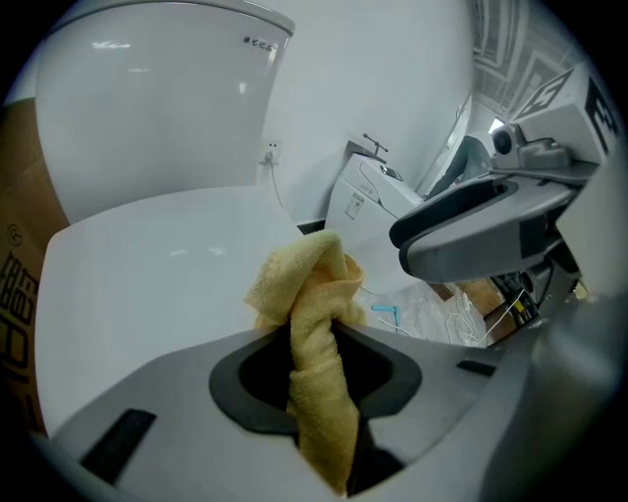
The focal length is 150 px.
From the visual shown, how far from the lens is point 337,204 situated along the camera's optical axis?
70.2 centimetres

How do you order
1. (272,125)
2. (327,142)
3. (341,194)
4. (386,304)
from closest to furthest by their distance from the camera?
(272,125), (327,142), (341,194), (386,304)

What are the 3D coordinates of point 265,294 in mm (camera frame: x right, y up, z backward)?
(-28, -25, -82)

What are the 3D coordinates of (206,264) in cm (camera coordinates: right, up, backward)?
(-10.4, -1.2, -12.6)

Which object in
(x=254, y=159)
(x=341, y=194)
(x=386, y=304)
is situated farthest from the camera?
(x=386, y=304)

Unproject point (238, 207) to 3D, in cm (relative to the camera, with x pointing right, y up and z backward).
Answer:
(-10.1, 6.0, -18.6)

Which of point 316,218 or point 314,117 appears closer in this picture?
point 314,117

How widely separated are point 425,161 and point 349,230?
6.268 feet

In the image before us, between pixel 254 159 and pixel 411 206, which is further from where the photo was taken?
pixel 411 206

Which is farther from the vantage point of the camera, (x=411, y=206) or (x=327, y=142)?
(x=327, y=142)

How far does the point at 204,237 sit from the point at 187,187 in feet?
0.419

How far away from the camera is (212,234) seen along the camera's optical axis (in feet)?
0.480

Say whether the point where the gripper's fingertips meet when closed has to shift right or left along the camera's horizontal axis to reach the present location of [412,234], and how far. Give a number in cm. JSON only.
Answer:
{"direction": "right", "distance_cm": 7.7}

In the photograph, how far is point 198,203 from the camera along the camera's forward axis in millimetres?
160

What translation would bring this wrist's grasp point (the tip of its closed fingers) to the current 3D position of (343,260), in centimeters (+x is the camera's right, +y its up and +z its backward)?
(1.5, 4.7, -0.2)

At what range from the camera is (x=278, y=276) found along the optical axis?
8.4 cm

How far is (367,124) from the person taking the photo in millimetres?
580

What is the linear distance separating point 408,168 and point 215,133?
5.721 feet

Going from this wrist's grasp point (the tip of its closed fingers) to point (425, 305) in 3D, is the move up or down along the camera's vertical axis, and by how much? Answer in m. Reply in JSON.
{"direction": "down", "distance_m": 0.320}

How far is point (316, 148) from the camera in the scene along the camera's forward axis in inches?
21.14

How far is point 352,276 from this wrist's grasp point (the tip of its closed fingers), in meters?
0.042

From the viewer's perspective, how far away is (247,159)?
0.225 metres

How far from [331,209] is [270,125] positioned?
473 mm

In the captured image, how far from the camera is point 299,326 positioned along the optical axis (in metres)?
0.090

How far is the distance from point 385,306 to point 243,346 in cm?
83.6

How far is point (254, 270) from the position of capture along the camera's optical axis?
0.146m

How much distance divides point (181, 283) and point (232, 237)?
2.85 inches
